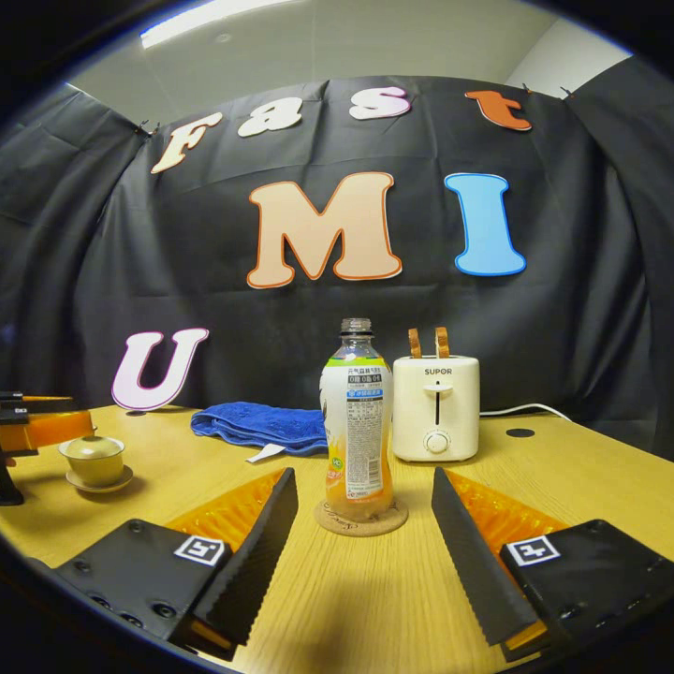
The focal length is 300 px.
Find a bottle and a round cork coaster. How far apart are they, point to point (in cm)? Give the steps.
Bottle: at (356, 375), depth: about 24.5 cm
Round cork coaster: at (385, 522), depth: about 25.4 cm
Gap across the image: about 17.5 cm
Depth gap = 25.4 - 24.5 = 0.9 cm
Straight-line distance = sqrt(gap across the image^2 + depth gap^2) = sqrt(17.5^2 + 0.9^2) = 17.5 cm
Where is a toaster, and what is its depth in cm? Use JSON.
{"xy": [434, 382], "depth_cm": 40.6}
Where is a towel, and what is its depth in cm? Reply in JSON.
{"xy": [252, 424], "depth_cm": 53.2}
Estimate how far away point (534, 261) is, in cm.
64.5
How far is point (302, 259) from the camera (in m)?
0.747
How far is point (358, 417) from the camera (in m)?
0.246
